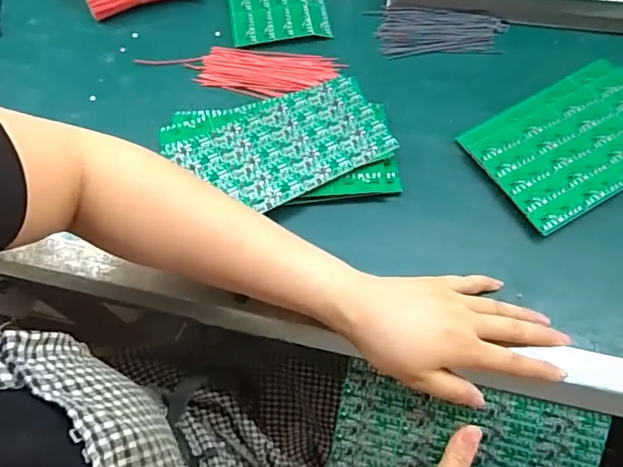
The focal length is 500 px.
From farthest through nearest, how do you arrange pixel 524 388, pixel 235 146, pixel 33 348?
pixel 235 146
pixel 524 388
pixel 33 348

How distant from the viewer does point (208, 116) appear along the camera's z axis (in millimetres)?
470

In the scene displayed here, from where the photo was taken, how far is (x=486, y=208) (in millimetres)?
432

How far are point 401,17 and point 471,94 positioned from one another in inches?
4.80

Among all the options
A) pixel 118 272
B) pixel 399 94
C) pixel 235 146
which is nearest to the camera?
pixel 118 272

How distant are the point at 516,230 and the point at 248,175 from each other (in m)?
0.24

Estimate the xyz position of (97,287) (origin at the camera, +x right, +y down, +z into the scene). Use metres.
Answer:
(-0.168, 0.043, 0.402)

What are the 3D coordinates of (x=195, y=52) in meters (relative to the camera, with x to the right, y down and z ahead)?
(-0.121, -0.189, 0.525)

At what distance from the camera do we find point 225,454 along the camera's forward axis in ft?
1.51

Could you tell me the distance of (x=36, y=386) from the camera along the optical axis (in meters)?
0.21

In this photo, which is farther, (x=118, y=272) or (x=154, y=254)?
(x=118, y=272)

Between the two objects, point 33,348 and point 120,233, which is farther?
point 120,233

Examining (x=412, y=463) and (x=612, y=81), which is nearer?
(x=412, y=463)

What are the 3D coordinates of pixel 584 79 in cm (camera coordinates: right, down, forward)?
(27.1, -15.4, 48.2)

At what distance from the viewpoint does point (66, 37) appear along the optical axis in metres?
0.55

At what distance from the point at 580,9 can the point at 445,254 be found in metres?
0.31

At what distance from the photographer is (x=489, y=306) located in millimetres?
369

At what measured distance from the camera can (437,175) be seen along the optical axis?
449mm

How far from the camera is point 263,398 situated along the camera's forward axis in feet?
1.61

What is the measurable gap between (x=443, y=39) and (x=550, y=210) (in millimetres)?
226

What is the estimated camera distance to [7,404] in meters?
0.20

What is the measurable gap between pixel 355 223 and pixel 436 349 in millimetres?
138

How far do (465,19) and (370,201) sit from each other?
245 millimetres
